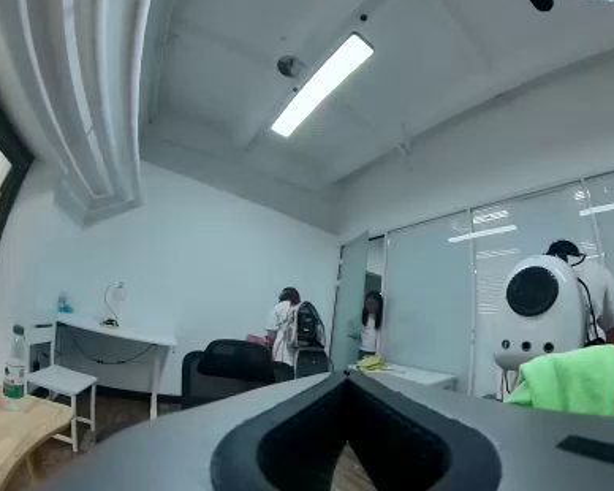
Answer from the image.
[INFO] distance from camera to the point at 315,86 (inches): 67.3
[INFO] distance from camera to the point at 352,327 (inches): 114.8
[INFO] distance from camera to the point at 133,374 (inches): 79.0
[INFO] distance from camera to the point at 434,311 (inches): 82.4
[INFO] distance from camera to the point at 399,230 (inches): 109.3
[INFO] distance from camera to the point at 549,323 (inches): 19.3
